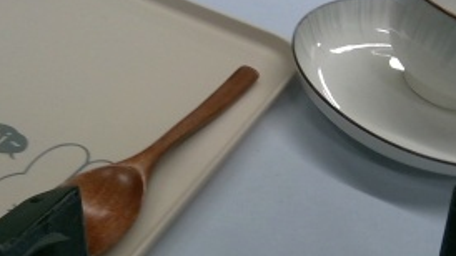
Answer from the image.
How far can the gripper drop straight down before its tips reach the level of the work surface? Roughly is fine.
3 inches.
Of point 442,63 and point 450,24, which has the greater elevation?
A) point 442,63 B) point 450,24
B
